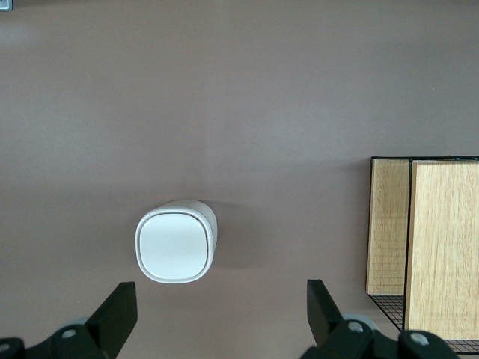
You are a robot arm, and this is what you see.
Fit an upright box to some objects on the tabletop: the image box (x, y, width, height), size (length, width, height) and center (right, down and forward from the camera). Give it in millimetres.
white plastic container: [135, 200, 82, 83]; [135, 134, 137]; [-107, 104, 556] mm

